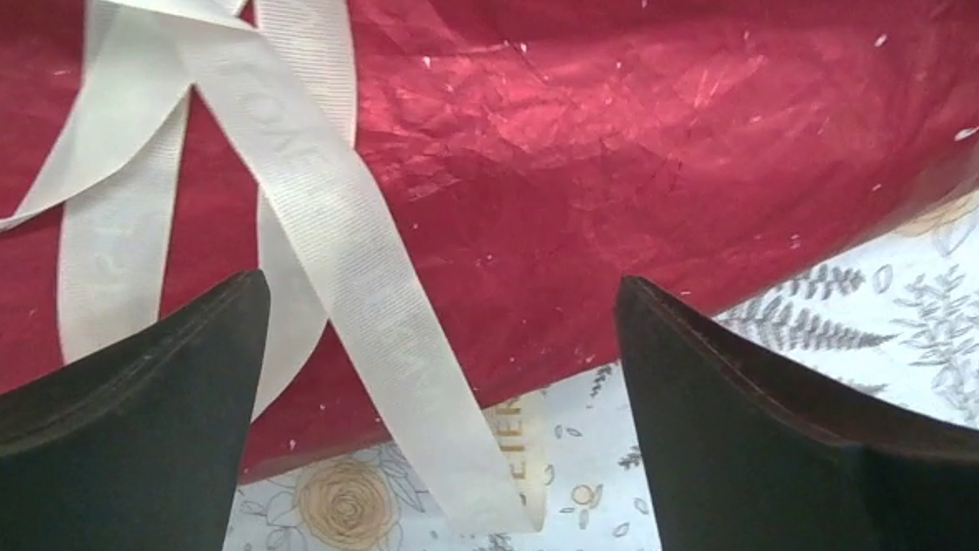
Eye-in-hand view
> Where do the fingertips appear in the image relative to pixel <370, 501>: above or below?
Above.
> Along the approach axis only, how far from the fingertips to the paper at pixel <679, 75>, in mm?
58mm.
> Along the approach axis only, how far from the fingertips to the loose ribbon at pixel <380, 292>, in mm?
17mm.
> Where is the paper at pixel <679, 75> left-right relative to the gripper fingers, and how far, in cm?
6cm to the right.
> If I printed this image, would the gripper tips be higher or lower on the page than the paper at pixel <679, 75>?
Lower.
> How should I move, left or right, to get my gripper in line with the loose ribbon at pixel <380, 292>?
Left.
